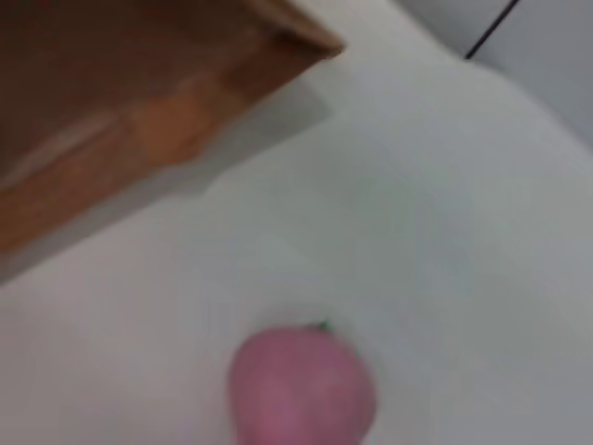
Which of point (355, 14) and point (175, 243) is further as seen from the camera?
point (355, 14)

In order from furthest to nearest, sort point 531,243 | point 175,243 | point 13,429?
point 531,243
point 175,243
point 13,429

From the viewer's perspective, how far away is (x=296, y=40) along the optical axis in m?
0.33

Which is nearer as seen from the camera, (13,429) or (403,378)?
(13,429)

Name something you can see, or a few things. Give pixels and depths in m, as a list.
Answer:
- bag (140, 103): 0.298 m
- peach (301, 390): 0.230 m

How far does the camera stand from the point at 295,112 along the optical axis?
1.124 ft

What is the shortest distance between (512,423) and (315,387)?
0.13 m

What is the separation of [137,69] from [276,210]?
10.7 cm

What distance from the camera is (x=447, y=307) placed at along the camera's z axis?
0.32 m

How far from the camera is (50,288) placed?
0.864 feet

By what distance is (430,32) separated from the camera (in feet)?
1.43

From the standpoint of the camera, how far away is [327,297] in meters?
0.30

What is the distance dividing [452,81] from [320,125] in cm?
11.2

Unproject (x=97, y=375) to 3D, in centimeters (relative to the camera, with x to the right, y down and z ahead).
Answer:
(-9.2, 6.8, 25.4)

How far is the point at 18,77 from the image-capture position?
0.29m

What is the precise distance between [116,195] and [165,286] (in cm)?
5.4

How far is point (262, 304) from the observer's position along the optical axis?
0.29 metres

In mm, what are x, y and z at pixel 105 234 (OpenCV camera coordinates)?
(-98, 5, 280)
